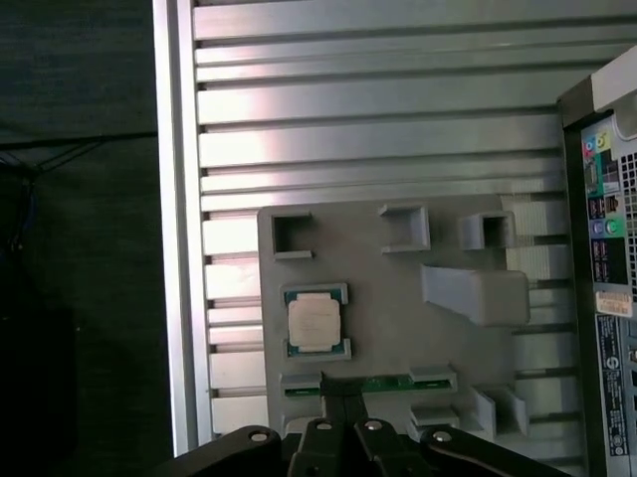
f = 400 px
Compared with the spot at 450,288, the spot at 141,271 is farther from the lens by nine hundred seventeen millimetres.
Compared with the spot at 423,191, the spot at 87,47 is farther from the lens by eight hundred ninety-one millimetres.
Compared with the spot at 375,449, the green memory stick at pixel 383,382 is farther from the lens by two hundred thirty-four millimetres.
Compared with the spot at 608,379, the spot at 42,107 is farther from the lens by nine hundred eight millimetres.
The distance separating the spot at 423,191 and the green memory stick at pixel 383,382 is roughly one hundred seventy millimetres.
